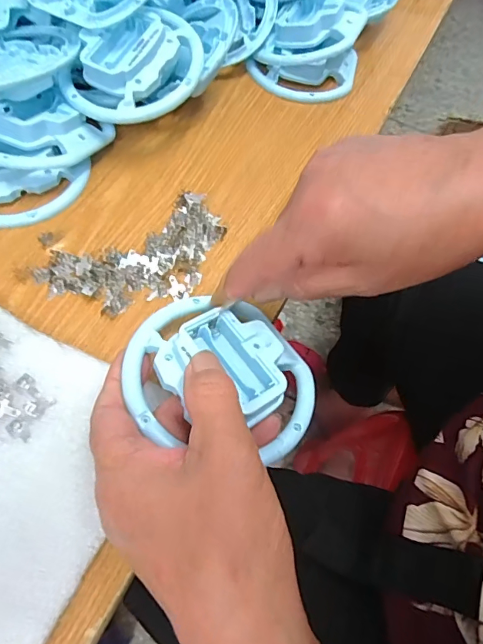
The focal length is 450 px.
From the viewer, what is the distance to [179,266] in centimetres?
30.2

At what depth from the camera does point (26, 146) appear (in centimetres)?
30.9

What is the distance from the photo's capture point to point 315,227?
19.8cm

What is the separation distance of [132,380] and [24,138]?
0.637 feet

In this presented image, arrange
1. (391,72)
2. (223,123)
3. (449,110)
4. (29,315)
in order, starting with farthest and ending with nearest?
(449,110) → (391,72) → (223,123) → (29,315)

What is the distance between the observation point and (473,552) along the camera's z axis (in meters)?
0.268

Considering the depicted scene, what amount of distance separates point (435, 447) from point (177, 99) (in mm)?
319

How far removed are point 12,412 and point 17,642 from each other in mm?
106

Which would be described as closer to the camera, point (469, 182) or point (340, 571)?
point (469, 182)

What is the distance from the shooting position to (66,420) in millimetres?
244

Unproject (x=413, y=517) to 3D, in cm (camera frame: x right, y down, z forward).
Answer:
(11.9, 13.5, 31.5)

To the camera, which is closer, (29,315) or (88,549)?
(88,549)

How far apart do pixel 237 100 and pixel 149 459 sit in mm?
325

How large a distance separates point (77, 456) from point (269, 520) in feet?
0.384

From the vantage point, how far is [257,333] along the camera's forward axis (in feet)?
0.826

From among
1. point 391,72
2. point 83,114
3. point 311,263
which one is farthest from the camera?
point 391,72

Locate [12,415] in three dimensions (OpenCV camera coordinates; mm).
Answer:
(-123, 50, 244)

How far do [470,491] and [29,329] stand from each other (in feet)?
0.953

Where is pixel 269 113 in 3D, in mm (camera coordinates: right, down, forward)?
(24, -181, 392)

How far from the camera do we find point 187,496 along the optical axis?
0.173m

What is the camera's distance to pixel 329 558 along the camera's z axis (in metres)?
0.350

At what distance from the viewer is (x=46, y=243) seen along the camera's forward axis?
0.305 m
